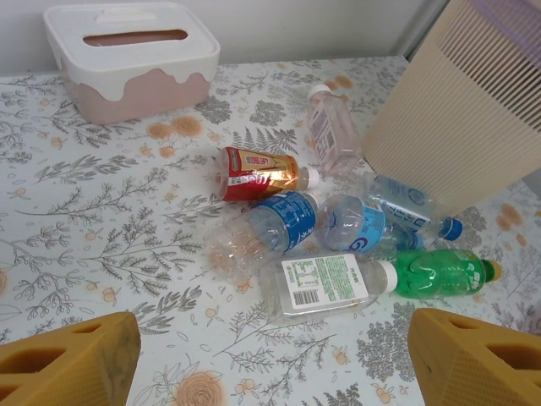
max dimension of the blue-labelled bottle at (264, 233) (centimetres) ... 14.5
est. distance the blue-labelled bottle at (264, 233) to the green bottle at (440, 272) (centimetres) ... 22.2
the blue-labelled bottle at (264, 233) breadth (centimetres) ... 6.3
